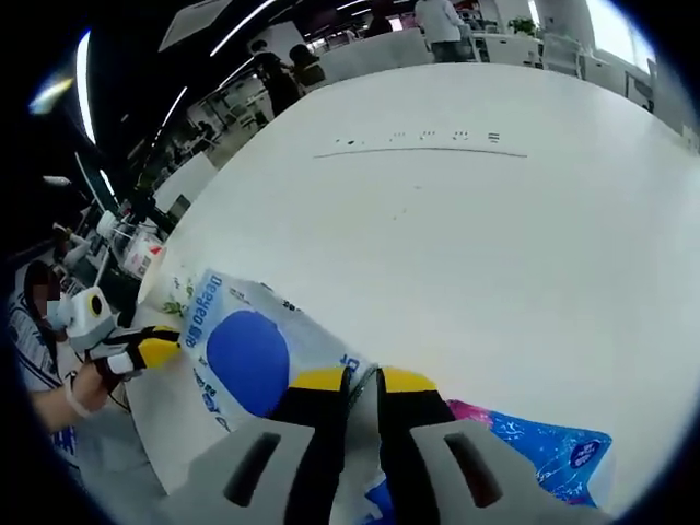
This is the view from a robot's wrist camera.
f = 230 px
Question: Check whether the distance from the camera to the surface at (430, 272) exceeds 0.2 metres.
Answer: no

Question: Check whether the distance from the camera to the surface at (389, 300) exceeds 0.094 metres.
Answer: yes

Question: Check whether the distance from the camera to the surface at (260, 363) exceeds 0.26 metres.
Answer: no

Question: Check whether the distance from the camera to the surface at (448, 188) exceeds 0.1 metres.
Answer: yes

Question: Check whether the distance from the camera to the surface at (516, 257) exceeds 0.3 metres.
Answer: no

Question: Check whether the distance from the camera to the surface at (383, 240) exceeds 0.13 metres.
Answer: yes

